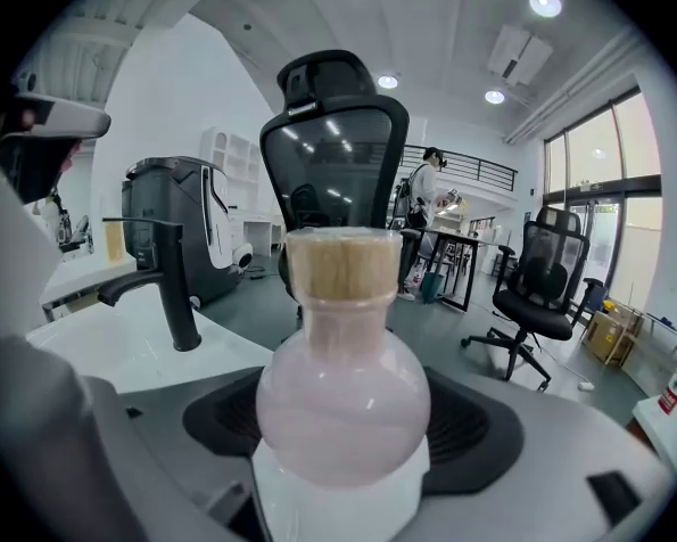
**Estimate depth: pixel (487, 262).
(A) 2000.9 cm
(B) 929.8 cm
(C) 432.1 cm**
C

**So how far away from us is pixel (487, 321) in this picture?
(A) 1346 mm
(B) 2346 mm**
A

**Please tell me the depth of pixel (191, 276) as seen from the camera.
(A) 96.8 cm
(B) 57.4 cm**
A

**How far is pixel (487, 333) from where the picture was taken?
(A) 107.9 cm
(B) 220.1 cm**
A

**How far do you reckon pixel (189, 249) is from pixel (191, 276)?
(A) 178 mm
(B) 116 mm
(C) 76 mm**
A

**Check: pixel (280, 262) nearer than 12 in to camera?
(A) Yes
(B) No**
B

